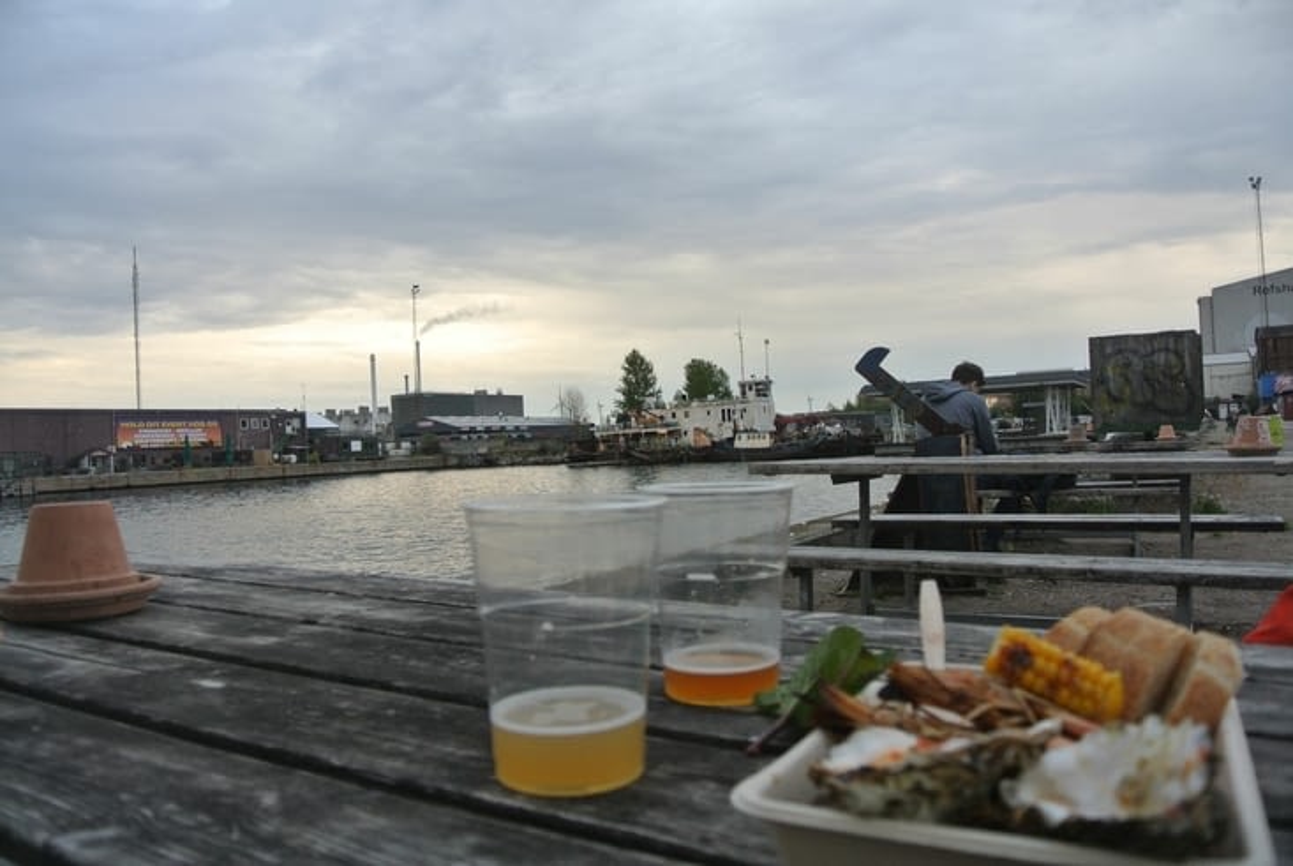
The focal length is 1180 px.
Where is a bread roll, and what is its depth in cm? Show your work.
Location: (1138, 656)
Endpoints: (1124, 607), (1156, 711)
Size in the image = √((1156 - 1124)² + (711 - 607)²) = 109 px
True size ≈ 5.6 cm
Distance from the camera = focal length · true size / size in the image = 1180 · 5.6 / 109 = 60.6 cm
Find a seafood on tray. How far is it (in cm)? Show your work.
Location: (1046, 734)
Endpoints: (810, 769), (1219, 720)
Size in the image = √((1219 - 810)² + (769 - 720)²) = 412 px
True size ≈ 19.4 cm
Distance from the camera = focal length · true size / size in the image = 1180 · 19.4 / 412 = 55.6 cm
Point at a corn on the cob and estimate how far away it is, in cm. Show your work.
Location: (1055, 674)
Endpoints: (994, 646), (1121, 704)
Size in the image = √((1121 - 994)² + (704 - 646)²) = 140 px
True size ≈ 7.3 cm
Distance from the camera = focal length · true size / size in the image = 1180 · 7.3 / 140 = 61.5 cm
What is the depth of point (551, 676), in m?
0.743
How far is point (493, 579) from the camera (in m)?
0.743
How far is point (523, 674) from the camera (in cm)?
74.6
